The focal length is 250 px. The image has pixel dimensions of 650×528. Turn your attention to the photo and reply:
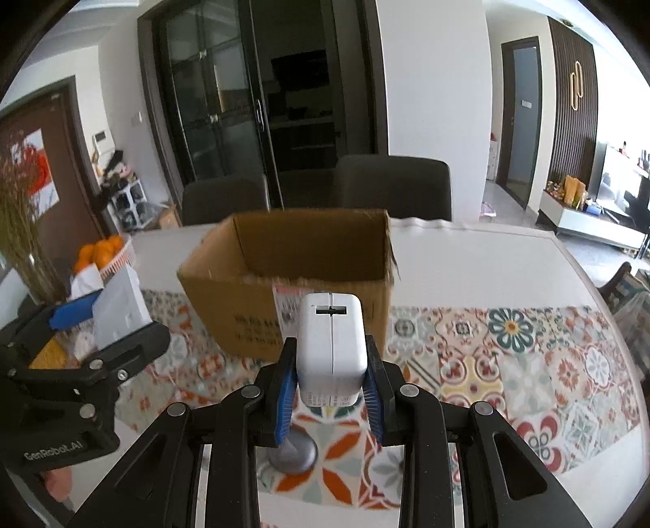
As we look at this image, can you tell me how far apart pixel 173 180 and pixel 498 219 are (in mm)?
2880

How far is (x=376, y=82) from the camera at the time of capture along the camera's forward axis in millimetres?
955

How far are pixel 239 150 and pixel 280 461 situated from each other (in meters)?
1.711

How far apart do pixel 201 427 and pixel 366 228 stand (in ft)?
0.919

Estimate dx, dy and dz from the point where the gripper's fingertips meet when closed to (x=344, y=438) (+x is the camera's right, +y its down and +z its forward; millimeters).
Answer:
(16, 140, 110)

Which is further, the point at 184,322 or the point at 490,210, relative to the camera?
the point at 490,210

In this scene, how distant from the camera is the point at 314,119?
2.732 m

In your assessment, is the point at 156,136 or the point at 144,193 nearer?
the point at 156,136

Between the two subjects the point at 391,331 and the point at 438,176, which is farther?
the point at 438,176

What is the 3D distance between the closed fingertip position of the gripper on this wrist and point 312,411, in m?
0.185

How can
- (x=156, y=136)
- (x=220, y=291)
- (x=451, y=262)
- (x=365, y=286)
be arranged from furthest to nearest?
(x=156, y=136) > (x=451, y=262) > (x=220, y=291) > (x=365, y=286)

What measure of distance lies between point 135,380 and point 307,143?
3.334 m

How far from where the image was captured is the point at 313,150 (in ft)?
9.946

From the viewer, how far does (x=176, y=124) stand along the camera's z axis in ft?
4.194

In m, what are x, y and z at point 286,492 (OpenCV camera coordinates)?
(-0.045, 0.227, 0.192)

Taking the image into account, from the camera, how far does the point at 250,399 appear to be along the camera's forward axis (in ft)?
0.236

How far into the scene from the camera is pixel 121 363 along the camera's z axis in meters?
0.076

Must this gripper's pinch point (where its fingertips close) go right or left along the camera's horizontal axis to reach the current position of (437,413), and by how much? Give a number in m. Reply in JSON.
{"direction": "right", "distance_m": 0.032}

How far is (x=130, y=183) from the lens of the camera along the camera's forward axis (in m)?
1.391

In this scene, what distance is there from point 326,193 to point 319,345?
2.677 metres

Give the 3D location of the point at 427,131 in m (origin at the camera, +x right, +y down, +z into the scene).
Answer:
(0.527, -0.788, 1.091)

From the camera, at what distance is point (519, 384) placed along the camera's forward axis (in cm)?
24.3

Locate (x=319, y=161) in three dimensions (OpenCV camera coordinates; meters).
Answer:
(-0.128, -1.590, 3.119)

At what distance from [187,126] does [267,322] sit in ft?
5.897

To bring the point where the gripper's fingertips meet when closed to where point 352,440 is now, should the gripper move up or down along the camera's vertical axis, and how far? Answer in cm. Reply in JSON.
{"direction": "down", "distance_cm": 14.2}

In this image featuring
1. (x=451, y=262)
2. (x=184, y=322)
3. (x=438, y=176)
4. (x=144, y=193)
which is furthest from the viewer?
(x=144, y=193)

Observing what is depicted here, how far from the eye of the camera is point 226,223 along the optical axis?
1.105ft
